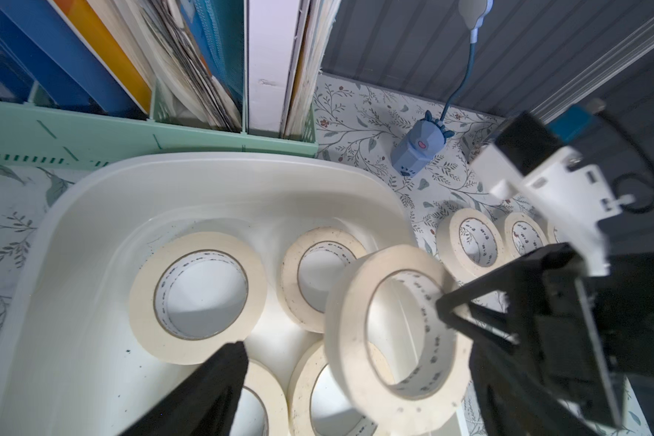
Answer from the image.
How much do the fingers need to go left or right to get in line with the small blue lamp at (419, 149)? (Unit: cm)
10.5 centimeters to the right, roughly.
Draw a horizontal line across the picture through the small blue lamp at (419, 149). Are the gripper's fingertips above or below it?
The gripper's fingertips appear below the small blue lamp at (419, 149) in the picture.
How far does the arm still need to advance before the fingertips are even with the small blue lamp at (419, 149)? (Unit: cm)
Something like 34.1 centimeters.
